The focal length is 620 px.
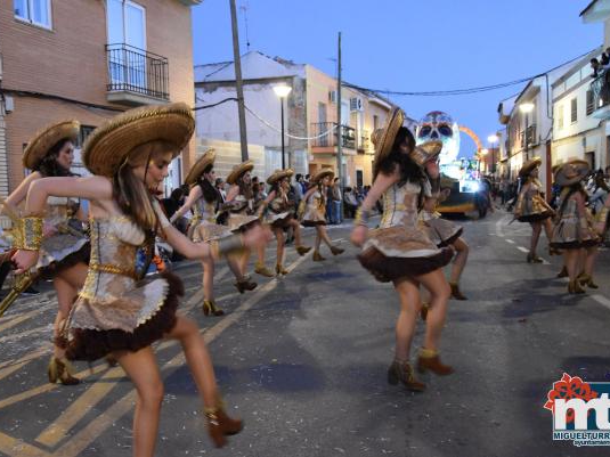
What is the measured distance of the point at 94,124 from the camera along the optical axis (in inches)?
623

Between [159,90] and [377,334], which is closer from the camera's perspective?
[377,334]

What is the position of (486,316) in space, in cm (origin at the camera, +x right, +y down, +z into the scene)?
(204, 99, 700)

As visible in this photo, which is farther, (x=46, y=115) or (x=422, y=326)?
(x=46, y=115)

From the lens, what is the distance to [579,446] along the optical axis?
365 centimetres

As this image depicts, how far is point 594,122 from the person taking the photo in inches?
1065

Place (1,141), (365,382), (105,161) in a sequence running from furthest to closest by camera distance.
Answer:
(1,141), (365,382), (105,161)

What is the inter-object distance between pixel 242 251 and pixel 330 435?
1403mm

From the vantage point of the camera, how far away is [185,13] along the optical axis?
812 inches

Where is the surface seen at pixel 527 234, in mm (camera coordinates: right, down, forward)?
(6190, 158, 17367)

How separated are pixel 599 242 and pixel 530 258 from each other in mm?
3346

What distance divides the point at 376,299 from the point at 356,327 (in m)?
1.60

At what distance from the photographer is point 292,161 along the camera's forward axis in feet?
113

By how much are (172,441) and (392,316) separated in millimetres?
3739

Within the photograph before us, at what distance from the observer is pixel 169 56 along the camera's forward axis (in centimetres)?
1953

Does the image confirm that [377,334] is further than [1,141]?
No

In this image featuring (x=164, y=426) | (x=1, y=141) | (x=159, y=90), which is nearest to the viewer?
(x=164, y=426)

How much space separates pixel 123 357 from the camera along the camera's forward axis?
9.44 feet

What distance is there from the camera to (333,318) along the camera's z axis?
22.9 ft

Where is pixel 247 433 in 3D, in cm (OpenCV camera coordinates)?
(-36, 129, 386)

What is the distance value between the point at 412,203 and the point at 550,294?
14.2 ft

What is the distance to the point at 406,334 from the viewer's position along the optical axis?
455cm

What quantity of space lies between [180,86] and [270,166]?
27.1ft
